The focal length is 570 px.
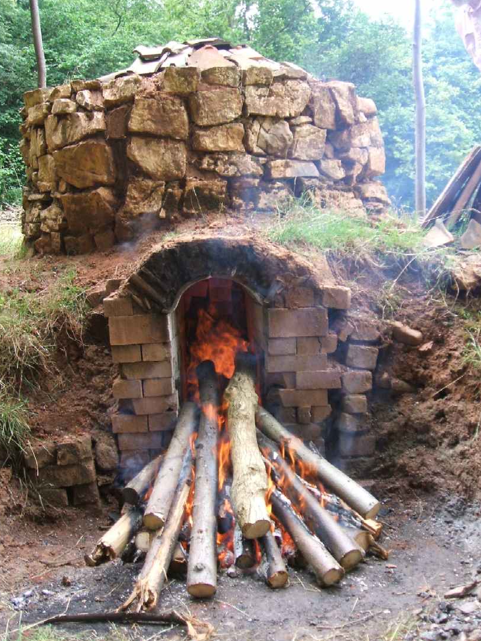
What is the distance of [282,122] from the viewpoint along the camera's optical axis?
540 centimetres

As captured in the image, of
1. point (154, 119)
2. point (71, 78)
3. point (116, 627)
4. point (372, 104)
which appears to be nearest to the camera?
point (116, 627)

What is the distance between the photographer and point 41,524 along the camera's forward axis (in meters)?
4.00

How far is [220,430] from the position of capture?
427cm

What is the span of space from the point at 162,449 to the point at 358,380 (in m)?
1.59

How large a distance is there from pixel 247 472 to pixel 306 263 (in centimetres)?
157

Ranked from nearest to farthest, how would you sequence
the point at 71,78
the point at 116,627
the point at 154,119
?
the point at 116,627
the point at 154,119
the point at 71,78

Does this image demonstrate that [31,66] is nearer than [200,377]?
No

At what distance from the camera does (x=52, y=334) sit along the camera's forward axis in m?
4.47

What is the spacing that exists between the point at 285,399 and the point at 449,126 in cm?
1141

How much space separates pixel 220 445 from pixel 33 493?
1.37 m

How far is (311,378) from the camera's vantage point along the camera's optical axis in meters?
4.34

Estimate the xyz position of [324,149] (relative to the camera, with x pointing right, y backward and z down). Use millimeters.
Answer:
(834, -5630, -1692)

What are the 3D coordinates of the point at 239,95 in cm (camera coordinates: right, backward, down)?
(-1, -521, -207)

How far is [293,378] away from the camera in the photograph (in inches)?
171

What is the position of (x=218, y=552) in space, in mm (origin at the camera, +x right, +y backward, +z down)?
(-127, -3375, 1365)

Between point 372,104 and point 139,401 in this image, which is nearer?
point 139,401

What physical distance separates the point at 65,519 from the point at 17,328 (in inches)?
56.9

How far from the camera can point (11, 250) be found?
6.48m

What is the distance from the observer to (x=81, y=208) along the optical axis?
5.39 meters

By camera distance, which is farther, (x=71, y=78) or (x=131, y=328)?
(x=71, y=78)

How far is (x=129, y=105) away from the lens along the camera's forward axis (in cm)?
515

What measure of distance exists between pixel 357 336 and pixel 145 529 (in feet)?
6.84
